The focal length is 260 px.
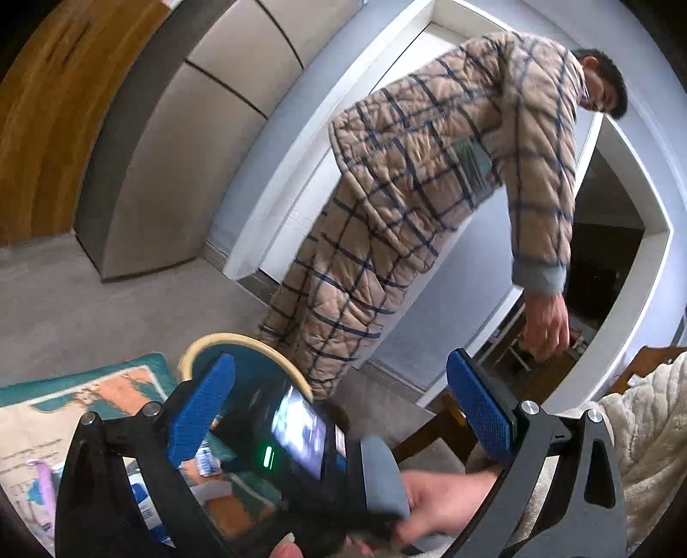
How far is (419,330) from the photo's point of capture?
1.187m

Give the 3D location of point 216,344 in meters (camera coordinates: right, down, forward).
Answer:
(-0.259, 0.133, 0.498)

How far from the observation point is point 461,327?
1177 millimetres

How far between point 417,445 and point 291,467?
0.663 meters

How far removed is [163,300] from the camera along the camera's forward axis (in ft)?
2.690

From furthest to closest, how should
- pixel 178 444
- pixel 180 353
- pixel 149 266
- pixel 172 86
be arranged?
pixel 149 266 > pixel 180 353 > pixel 172 86 > pixel 178 444

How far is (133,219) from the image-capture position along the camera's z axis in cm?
64.5

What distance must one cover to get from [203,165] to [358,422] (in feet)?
3.685

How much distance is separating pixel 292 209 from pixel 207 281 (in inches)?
24.31

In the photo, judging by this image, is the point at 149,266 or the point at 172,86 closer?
the point at 172,86

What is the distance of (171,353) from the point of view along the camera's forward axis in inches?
26.20

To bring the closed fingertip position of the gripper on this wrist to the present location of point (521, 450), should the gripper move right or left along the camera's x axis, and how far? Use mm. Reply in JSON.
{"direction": "right", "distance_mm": 49}

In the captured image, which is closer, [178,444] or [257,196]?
[178,444]

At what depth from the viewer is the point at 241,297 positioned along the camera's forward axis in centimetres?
118.3

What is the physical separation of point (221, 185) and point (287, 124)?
16.20 inches

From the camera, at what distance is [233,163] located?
980mm

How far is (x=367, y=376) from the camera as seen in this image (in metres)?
1.220

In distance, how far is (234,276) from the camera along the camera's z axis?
1.258 meters

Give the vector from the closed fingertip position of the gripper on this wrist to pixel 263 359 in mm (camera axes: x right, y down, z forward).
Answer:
(-176, 144, 438)

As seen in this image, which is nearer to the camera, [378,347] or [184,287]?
[184,287]

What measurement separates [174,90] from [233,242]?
81.6 centimetres

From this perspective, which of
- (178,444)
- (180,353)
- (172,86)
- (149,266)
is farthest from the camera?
(149,266)

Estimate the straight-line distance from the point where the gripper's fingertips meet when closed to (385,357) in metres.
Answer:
1.166

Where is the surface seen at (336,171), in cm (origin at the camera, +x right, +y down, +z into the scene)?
(-2.1, -59.6, 135.3)

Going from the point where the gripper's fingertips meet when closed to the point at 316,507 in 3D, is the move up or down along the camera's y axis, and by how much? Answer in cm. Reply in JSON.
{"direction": "down", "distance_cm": 8.6}

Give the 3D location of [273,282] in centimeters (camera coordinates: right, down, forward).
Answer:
(-39.5, 0.6, 151.9)

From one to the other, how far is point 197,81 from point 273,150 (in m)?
0.574
